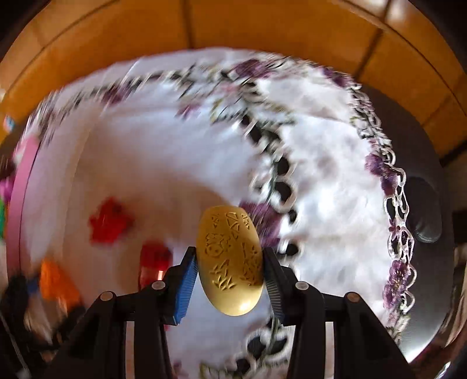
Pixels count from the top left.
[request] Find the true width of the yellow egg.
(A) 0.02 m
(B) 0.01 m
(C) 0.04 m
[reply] C
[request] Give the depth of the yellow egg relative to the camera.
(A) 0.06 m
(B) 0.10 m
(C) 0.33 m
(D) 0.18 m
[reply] B
